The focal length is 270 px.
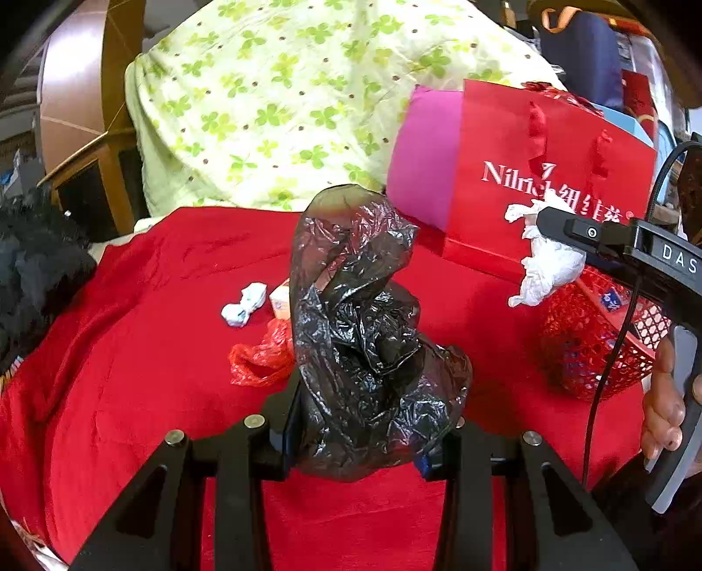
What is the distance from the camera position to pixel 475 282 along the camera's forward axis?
1.386 feet

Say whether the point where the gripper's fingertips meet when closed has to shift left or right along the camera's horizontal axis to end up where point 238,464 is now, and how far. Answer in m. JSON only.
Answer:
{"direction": "left", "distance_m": 0.030}

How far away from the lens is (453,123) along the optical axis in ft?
1.476

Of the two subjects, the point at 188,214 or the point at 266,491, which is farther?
the point at 188,214

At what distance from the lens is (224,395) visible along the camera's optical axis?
0.923ft

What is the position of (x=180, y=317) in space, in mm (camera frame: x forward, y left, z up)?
(396, 293, -28)

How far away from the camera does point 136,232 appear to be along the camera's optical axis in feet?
2.114

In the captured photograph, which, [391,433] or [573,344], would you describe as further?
[573,344]

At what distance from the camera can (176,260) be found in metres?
0.519

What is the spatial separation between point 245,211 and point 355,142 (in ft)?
1.572

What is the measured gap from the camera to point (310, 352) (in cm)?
8.1

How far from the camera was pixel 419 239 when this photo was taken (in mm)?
547

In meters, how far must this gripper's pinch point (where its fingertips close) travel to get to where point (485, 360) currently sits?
0.238

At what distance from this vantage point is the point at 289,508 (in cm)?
18.0

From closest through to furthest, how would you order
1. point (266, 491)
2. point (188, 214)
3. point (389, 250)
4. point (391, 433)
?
point (391, 433) < point (389, 250) < point (266, 491) < point (188, 214)

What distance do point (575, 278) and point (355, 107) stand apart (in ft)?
3.102

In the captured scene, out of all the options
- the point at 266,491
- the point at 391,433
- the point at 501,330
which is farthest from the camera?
the point at 501,330

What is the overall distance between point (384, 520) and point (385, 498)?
0.070 ft

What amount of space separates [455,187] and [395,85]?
1.661 feet

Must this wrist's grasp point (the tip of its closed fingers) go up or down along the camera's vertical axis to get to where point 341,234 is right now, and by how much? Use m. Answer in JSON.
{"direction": "up", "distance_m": 0.058}

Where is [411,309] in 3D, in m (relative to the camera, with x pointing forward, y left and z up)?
(0.099, -0.023, -0.003)

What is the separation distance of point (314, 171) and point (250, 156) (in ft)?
0.767

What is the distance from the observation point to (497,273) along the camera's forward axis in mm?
428

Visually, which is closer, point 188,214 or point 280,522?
point 280,522

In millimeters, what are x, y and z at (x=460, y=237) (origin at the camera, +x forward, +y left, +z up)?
(436, -193, 111)

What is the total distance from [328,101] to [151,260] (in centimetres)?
79.0

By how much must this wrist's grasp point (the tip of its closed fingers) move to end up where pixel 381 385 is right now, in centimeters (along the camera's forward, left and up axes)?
(-4.8, -1.0, 0.8)
